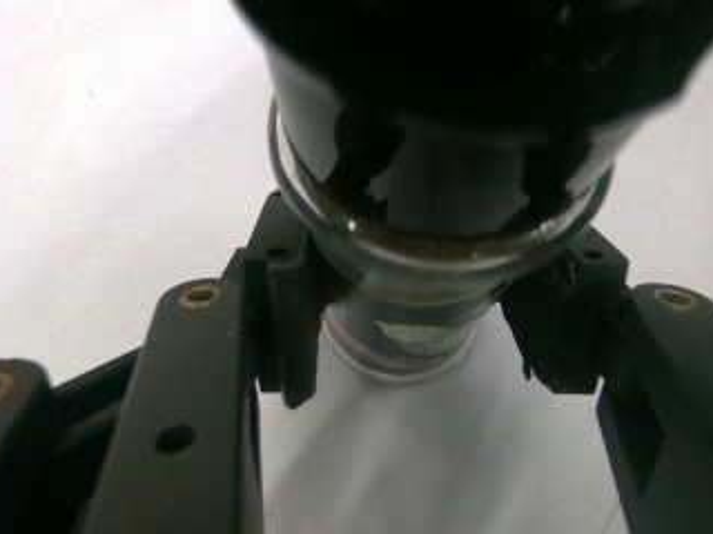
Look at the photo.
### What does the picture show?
A black gripper holds a clear glass container over a white surface, with a glossy dark object at the top of the view.

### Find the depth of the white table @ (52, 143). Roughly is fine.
Around 15 cm.

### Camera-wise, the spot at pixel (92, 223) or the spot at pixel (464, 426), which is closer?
The spot at pixel (464, 426).

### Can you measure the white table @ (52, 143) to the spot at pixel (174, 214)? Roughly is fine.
Around 5 cm.

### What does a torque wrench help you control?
How tightly a bolt is turned

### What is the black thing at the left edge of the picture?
Part of the gripper

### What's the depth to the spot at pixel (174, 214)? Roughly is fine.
Around 14 cm.

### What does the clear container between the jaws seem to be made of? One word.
Glass

